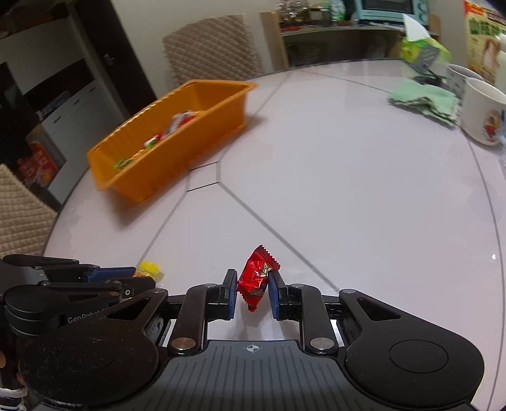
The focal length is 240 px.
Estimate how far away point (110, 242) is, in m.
0.284
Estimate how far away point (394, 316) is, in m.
0.065
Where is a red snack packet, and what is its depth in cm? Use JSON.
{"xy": [252, 284], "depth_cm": 13.8}
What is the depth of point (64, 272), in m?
0.162
